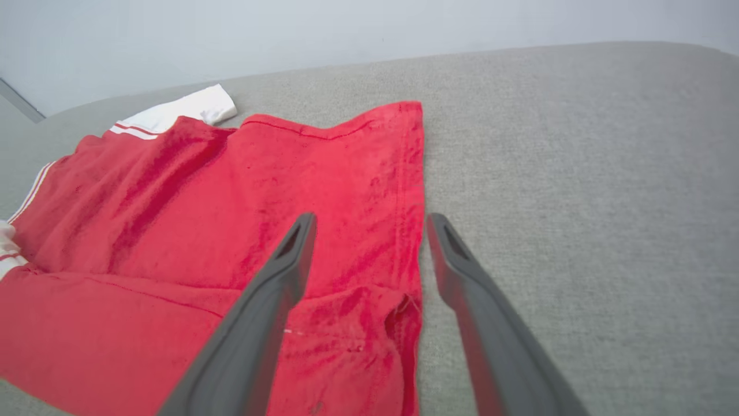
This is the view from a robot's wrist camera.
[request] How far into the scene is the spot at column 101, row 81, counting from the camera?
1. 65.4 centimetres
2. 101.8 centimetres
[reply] 1. 65.4 centimetres
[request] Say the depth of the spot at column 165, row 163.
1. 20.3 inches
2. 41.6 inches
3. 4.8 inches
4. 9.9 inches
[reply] 4. 9.9 inches
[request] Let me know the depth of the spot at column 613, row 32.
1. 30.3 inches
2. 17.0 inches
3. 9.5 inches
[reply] 2. 17.0 inches
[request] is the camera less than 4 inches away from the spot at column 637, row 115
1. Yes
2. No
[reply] 2. No
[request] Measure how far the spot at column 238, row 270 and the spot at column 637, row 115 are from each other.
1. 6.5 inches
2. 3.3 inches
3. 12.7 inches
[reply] 3. 12.7 inches
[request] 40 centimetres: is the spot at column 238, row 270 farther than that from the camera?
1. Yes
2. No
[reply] 2. No
